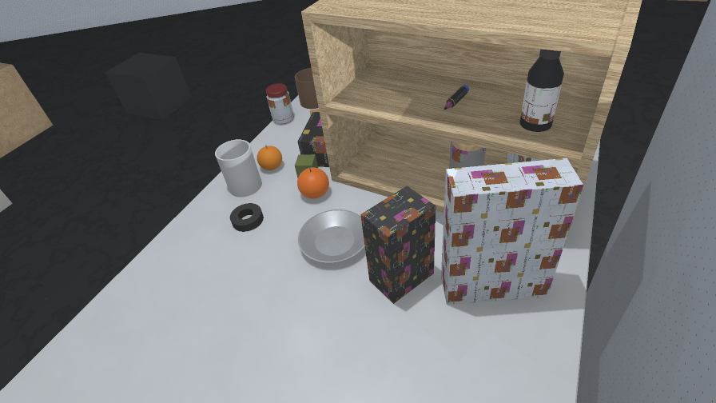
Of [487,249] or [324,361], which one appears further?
[324,361]

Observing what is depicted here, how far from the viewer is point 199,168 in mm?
2169

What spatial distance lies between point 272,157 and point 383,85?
0.312 m

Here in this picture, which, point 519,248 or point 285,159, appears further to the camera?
point 285,159

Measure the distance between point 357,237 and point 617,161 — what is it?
5.082 feet

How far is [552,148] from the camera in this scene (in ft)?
2.308

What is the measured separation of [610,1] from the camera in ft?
2.157

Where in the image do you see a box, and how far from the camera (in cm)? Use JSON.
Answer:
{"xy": [506, 229], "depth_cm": 61.7}

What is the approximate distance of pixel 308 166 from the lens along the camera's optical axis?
100.0cm

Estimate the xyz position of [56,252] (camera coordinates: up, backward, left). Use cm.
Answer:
(-21.2, -183.0, 125.9)

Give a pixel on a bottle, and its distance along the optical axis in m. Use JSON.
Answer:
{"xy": [542, 92], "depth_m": 0.691}

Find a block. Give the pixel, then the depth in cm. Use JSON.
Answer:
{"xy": [305, 162], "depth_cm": 100.5}

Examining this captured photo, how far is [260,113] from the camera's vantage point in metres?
2.507

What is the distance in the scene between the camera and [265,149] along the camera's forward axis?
103.4 cm

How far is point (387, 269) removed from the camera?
27.39 inches

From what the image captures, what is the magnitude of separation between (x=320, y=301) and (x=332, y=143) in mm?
342

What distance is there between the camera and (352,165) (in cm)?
101.8

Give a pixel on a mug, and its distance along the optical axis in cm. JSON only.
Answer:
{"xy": [239, 169], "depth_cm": 95.0}

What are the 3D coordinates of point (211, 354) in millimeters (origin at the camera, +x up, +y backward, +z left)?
(-250, -715, 239)

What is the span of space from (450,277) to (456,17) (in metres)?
0.400

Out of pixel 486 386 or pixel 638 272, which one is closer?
pixel 486 386
